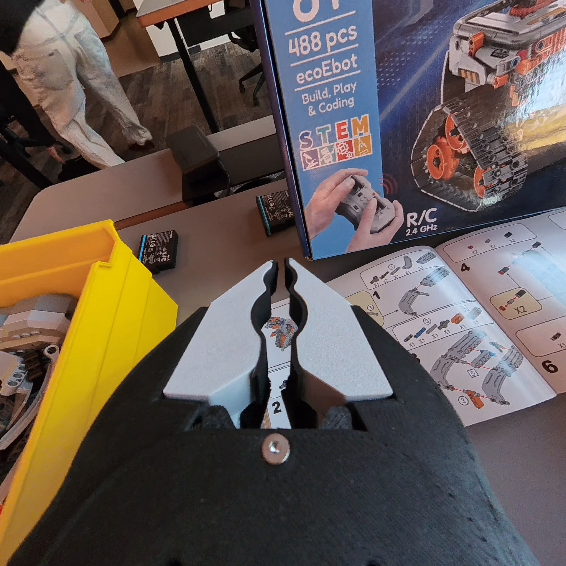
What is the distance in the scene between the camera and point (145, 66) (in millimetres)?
3368

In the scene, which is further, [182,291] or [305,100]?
[182,291]

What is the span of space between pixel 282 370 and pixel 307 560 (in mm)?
148

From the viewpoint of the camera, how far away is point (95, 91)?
1.59m

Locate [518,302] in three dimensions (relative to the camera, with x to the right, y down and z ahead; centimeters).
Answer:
(16.9, 1.4, 17.1)

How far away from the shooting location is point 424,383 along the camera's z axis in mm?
67

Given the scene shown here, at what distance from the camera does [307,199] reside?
0.575ft

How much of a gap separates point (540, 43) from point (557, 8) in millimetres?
16

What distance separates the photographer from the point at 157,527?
0.04 metres

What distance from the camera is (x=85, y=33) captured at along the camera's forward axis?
1376mm

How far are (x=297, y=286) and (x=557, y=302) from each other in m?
0.20

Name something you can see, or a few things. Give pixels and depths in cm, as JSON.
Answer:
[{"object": "person", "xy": [76, 85], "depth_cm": 145.0}, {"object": "open instruction booklet", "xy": [453, 330], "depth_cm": 16.0}, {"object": "grey table", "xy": [220, 245], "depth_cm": 26.8}, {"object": "yellow bin", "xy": [101, 321], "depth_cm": 13.2}]

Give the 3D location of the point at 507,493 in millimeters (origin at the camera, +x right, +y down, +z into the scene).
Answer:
(122, 114, 129)

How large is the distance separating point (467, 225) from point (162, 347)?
0.712 feet

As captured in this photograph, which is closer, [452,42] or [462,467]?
[462,467]

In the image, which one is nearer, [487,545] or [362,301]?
[487,545]

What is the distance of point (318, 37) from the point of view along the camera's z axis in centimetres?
14.1

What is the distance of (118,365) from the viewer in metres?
0.14
